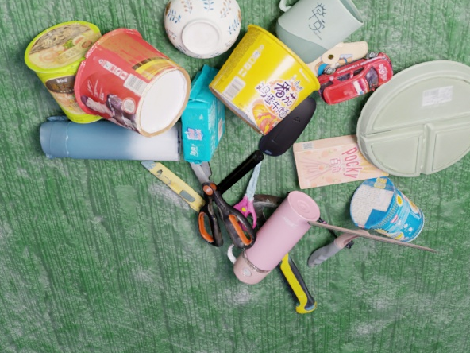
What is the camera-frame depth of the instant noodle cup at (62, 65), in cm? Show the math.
Opposite edges: (74, 20), (74, 122)
Real size across the view ~ 15.0 cm
Size in the image = 122 - 20 = 102 px
Focal length ~ 730 px
Distance = focal length * real size / size in the image = 730 * 15.0 / 102 = 107.4 cm
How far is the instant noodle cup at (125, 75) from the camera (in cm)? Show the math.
Opposite edges: (83, 59), (187, 101)
Real size across the view ~ 15.8 cm
Size in the image = sqrt((187 - 83)**2 + (101 - 59)**2) = 112 px
Distance = focal length * real size / size in the image = 730 * 15.8 / 112 = 103.0 cm
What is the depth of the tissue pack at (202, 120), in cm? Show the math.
Opposite edges: (203, 66), (202, 163)
Real size across the view ~ 14.9 cm
Size in the image = sqrt((203 - 202)**2 + (163 - 66)**2) = 97 px
Distance = focal length * real size / size in the image = 730 * 14.9 / 97 = 112.1 cm
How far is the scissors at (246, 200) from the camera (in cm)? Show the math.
Opposite edges: (258, 163), (253, 229)
Real size across the view ~ 11.4 cm
Size in the image = sqrt((258 - 253)**2 + (229 - 163)**2) = 66 px
Distance = focal length * real size / size in the image = 730 * 11.4 / 66 = 126.1 cm
